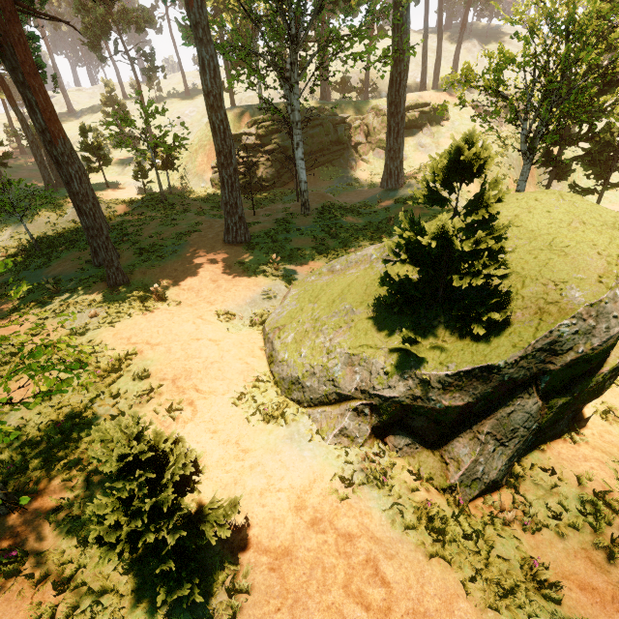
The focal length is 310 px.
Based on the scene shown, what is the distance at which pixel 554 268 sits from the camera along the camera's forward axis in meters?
6.81

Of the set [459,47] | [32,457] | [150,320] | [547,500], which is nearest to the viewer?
[547,500]

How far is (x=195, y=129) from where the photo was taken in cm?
5278

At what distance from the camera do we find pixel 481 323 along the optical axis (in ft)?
21.3

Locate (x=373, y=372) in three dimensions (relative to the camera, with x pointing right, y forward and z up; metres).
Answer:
(1.53, 7.38, -1.51)

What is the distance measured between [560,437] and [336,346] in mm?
5907

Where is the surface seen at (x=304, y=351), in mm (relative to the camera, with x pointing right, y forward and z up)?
(-152, 8852, -1203)

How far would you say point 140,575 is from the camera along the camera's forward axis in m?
5.58

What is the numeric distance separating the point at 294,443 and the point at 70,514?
4844 millimetres

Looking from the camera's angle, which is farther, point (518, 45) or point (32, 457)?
point (518, 45)

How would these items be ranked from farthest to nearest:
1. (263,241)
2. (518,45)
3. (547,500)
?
(518,45)
(263,241)
(547,500)

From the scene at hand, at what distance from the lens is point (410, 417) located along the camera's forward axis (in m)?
7.07

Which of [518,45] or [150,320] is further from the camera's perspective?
[518,45]

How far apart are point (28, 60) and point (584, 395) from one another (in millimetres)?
19514

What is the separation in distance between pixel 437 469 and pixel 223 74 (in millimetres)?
90163

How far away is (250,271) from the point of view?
15.2 m

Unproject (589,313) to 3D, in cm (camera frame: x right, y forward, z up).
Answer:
(545, 602, -8)

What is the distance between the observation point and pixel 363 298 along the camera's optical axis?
9.08m

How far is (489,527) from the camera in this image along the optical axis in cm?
638

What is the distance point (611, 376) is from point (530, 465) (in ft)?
8.88

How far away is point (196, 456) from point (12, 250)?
1084 inches

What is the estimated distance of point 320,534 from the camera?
6.00 metres

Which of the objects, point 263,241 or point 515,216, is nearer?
point 515,216
